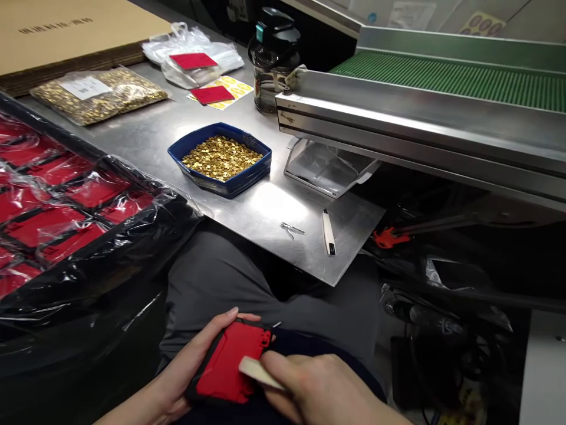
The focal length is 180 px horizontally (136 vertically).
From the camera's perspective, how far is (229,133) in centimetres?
42.8

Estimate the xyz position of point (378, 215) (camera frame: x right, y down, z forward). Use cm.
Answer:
(25.0, 1.0, 45.6)

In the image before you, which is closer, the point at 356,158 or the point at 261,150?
the point at 261,150

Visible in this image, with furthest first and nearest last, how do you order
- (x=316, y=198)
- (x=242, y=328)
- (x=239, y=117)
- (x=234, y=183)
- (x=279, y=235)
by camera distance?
(x=239, y=117)
(x=316, y=198)
(x=279, y=235)
(x=234, y=183)
(x=242, y=328)

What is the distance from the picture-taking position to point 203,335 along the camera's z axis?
0.247 meters

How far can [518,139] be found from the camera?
20.7 centimetres

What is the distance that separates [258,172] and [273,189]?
0.070 metres

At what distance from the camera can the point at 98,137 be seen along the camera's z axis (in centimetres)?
45.6

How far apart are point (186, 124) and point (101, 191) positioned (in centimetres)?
29.6

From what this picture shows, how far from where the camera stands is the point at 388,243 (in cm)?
47.8

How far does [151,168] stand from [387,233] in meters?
0.630

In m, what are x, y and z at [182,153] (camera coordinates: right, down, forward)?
(-0.205, -0.161, 0.392)

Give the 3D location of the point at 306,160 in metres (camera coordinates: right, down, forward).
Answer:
(0.064, -0.182, 0.477)

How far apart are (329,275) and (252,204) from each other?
0.882 feet

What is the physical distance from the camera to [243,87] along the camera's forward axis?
0.568 m

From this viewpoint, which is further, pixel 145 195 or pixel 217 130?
pixel 217 130

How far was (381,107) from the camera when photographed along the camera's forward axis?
10.64 inches

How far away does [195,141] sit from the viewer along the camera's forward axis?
40.5 centimetres

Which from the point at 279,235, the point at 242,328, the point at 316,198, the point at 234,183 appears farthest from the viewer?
the point at 316,198

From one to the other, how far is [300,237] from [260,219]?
4.06 inches

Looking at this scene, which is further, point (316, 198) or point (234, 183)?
point (316, 198)

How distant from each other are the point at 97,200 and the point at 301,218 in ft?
1.285

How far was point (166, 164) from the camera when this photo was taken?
1.445 ft
